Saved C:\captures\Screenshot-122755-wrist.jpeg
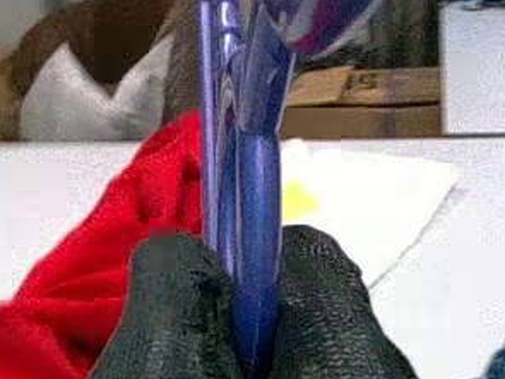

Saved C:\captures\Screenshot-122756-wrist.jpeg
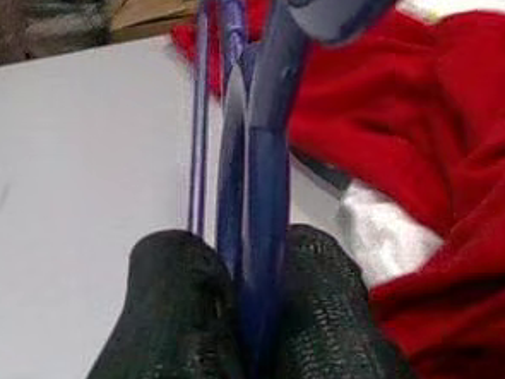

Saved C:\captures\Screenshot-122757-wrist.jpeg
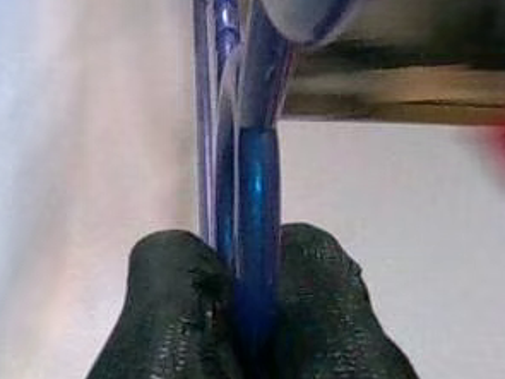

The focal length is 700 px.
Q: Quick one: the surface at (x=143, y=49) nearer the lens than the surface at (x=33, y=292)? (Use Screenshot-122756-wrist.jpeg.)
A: No.
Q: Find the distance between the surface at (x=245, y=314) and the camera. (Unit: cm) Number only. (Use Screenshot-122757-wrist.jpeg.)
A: 7.5
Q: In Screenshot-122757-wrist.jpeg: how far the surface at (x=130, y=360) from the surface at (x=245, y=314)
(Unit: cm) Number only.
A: 1.6
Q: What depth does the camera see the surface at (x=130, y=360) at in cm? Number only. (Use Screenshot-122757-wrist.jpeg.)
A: 6.3
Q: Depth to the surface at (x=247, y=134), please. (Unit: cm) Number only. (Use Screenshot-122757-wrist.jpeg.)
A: 7.6
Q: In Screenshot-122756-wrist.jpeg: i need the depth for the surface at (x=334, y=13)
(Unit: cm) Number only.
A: 5.5
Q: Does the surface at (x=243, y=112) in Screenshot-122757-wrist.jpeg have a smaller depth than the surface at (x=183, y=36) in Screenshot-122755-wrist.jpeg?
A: Yes.
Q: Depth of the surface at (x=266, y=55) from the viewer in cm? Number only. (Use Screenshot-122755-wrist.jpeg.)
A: 7.1
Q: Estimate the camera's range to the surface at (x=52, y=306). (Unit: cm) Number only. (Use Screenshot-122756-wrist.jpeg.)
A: 31.3
